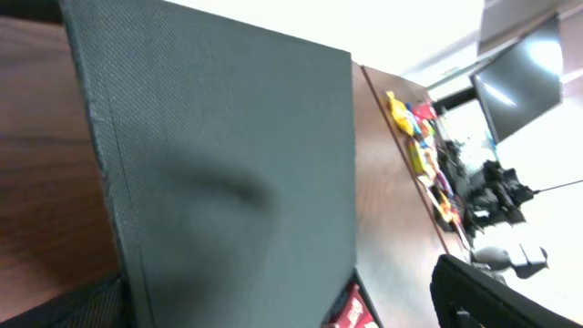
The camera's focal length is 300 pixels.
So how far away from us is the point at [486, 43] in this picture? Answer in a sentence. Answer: The depth is 58.5 in.
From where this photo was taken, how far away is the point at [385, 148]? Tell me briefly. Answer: 31.3 in.
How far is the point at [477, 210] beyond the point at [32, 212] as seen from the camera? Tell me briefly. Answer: 47.9 in more distance.
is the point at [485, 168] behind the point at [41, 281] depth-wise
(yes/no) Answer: yes
